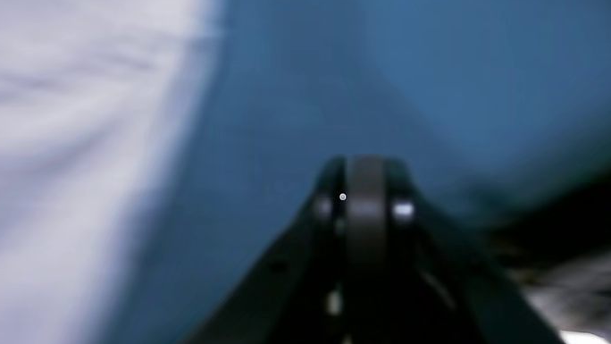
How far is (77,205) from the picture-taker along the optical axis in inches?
8.98

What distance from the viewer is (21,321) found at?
0.226 metres

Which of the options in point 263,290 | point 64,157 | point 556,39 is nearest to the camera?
point 263,290

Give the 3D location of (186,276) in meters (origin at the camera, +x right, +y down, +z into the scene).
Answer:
(-0.048, 0.043, 0.206)

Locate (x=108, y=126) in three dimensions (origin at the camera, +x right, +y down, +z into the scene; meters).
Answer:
(-0.082, -0.018, 0.226)

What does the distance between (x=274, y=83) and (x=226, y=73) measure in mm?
22

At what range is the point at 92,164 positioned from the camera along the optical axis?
0.746 feet

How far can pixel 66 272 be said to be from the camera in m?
0.224

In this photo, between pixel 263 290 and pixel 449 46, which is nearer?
pixel 263 290

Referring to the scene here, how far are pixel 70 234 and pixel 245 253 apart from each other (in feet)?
0.271

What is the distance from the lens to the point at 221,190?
8.08 inches

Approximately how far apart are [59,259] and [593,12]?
0.771 ft

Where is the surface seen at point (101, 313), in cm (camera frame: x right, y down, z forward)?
(-8.5, 6.0, 21.6)

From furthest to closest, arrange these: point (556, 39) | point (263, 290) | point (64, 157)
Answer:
point (64, 157) → point (556, 39) → point (263, 290)

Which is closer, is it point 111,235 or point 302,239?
point 302,239

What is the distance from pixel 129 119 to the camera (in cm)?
22.3

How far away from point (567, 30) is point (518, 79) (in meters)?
0.024

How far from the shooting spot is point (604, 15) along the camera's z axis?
162 millimetres

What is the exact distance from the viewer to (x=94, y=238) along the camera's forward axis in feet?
0.728

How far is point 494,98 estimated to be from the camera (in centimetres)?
17.1

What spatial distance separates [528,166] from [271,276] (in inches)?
4.68

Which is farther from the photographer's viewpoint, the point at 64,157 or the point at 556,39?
the point at 64,157

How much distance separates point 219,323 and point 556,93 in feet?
0.475
